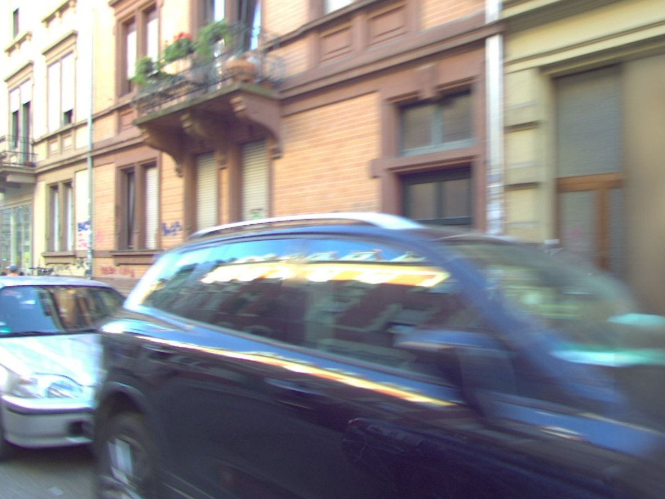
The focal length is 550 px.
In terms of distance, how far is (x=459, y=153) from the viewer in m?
6.55

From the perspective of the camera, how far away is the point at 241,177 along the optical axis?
398 inches

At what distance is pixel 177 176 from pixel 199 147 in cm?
95

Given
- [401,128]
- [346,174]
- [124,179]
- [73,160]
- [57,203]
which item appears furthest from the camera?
[57,203]

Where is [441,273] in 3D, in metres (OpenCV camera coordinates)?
(0.61, 0.13, 3.01)

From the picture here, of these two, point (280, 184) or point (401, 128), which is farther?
point (280, 184)

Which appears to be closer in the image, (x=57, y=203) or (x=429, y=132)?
(x=429, y=132)

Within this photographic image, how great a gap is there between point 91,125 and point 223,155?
19.9ft

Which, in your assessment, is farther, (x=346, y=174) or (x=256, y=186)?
(x=256, y=186)

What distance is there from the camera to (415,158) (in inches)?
278

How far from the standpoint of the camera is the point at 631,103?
5416 millimetres

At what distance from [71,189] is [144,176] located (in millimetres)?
4696

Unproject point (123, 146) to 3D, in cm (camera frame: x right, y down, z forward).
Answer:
(-472, -228, 1295)

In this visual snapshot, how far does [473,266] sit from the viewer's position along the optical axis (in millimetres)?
1728

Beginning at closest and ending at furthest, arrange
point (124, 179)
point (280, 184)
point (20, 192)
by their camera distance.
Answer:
point (280, 184), point (124, 179), point (20, 192)

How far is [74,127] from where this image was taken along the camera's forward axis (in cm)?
1514

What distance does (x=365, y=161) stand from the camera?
7720 mm

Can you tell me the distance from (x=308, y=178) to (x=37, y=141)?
12.3 m

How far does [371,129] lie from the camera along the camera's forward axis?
7.69 m

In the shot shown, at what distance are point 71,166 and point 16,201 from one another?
186 inches

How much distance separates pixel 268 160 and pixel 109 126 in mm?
6046

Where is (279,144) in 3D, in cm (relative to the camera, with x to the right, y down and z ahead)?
(-84, -166, 903)

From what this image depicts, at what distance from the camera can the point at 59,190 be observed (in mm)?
16013
